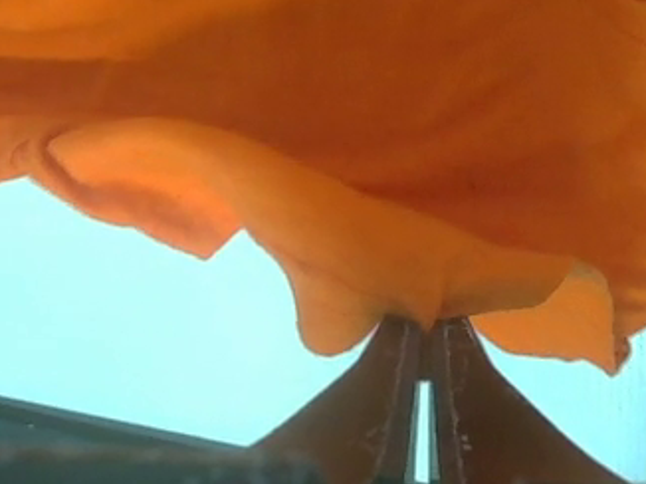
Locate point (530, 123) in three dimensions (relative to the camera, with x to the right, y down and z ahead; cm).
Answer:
(5.8, -3.4, 21.1)

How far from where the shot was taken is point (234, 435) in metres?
0.422

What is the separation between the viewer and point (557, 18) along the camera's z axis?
0.192 metres

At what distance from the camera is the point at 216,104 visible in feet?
0.807

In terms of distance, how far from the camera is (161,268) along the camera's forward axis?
1.133ft

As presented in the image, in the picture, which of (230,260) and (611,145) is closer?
(611,145)

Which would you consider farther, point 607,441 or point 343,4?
point 607,441

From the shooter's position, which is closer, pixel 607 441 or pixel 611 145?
pixel 611 145

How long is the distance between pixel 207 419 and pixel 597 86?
29.1 cm

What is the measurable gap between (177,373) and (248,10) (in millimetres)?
222

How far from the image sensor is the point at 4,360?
44.3 centimetres

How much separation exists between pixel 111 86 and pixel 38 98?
0.032 meters

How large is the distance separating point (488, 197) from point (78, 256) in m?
0.207

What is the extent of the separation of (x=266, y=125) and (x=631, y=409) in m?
0.179

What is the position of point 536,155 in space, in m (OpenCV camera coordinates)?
(0.061, -0.025, 0.215)

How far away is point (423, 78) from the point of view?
21.7 cm

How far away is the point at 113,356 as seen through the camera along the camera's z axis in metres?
0.406

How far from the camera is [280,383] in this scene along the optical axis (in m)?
0.377

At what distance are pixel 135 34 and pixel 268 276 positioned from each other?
118 mm

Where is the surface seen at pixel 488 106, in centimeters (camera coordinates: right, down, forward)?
(4.7, -3.9, 21.3)

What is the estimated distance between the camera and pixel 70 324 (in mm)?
398
